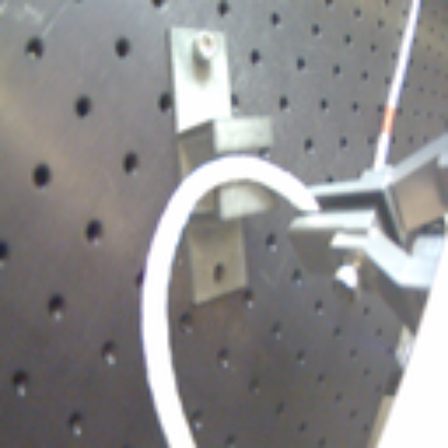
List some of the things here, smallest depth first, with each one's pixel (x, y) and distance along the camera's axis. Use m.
1. metal bracket: [201, 82]; 0.147 m
2. metal screw: [204, 47]; 0.148 m

